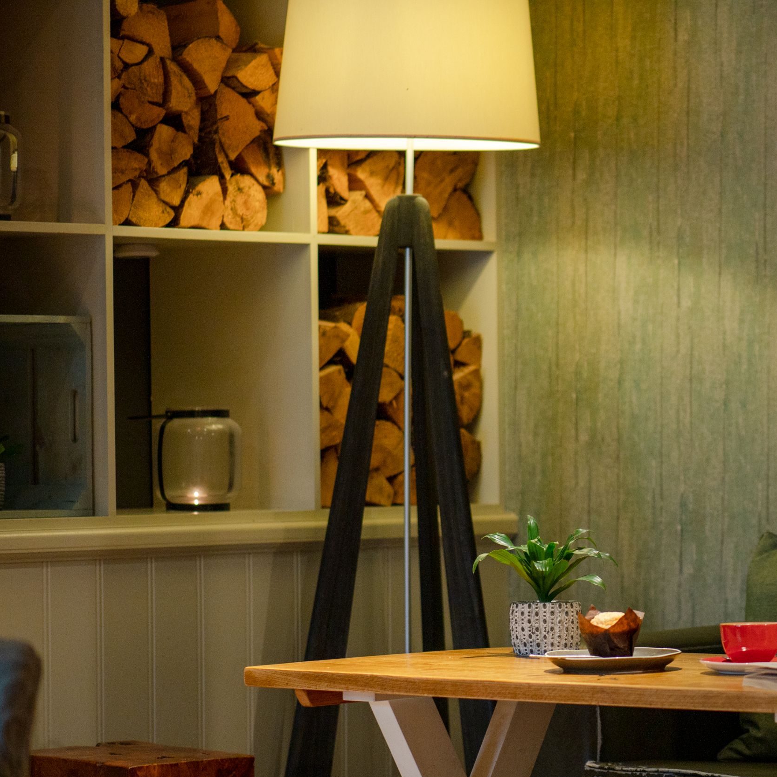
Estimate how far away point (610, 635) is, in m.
4.731
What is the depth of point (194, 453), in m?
6.776
